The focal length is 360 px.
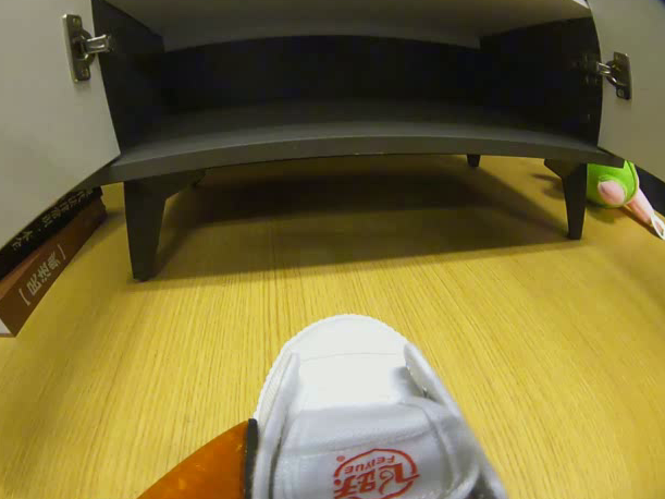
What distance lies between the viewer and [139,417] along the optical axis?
15.7 centimetres

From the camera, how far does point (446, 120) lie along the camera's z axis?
10.80 inches

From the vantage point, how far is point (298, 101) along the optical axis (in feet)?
1.194

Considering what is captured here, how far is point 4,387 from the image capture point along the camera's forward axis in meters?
0.153

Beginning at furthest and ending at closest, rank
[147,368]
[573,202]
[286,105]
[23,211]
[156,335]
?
1. [286,105]
2. [573,202]
3. [156,335]
4. [147,368]
5. [23,211]

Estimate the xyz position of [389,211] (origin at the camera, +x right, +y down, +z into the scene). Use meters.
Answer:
(0.061, -0.046, 0.369)

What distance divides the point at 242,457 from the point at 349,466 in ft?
0.117

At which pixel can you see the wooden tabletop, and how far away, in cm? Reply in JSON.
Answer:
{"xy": [370, 281], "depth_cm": 26.9}

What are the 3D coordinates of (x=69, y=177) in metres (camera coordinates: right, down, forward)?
(-0.138, -0.048, 0.144)

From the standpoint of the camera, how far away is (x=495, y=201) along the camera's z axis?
39.3 cm

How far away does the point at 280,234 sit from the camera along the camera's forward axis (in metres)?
0.336

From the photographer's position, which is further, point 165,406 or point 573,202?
point 573,202

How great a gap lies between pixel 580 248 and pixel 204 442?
38.2cm

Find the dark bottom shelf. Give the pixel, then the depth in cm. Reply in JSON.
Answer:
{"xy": [348, 135], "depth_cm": 21.9}

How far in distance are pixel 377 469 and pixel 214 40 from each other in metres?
0.479

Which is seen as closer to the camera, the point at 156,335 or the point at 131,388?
the point at 131,388

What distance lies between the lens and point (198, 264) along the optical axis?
298 millimetres

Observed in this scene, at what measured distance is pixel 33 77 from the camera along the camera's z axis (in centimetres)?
9.9

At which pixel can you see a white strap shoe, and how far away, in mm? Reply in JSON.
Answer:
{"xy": [365, 446], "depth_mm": 100}

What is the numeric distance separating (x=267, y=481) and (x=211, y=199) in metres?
0.391
